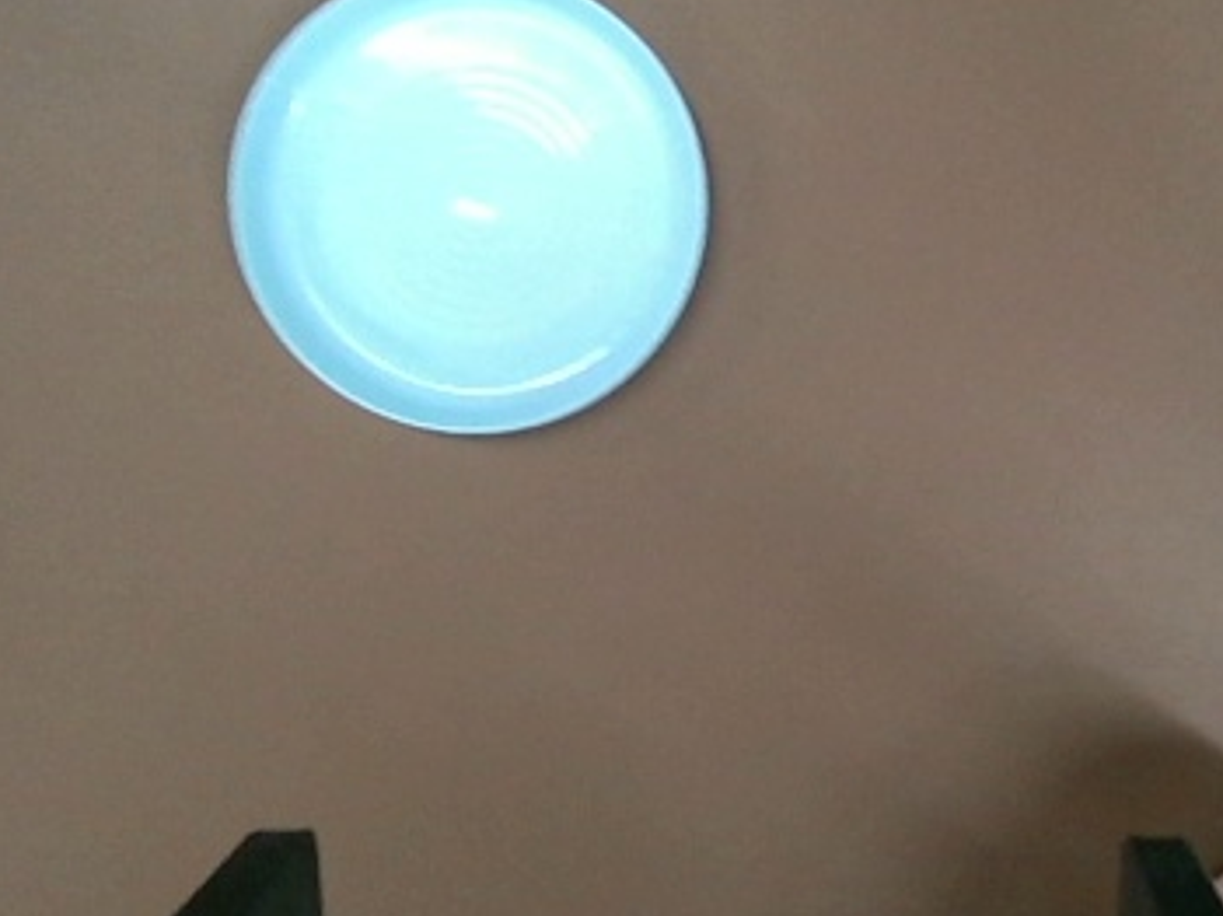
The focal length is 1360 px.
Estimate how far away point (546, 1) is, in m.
0.538
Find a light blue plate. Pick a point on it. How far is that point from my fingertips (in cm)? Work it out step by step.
Where the fingertips would meet: at (719, 911), depth ≈ 16.4 cm
Light blue plate: at (469, 173), depth ≈ 54.7 cm
Ahead = object depth - fingertip depth = 54.7 - 16.4 = 38.3 cm
Right of the fingertips ≈ -12.5 cm
Down from the fingertips ≈ -15.4 cm
Distance = sqrt(ahead^2 + right^2 + down^2) = sqrt(38.3^2 + (-12.5)^2 + (-15.4)^2) = 43.1 cm
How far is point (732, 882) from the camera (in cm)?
58.7
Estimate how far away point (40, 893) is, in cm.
56.2
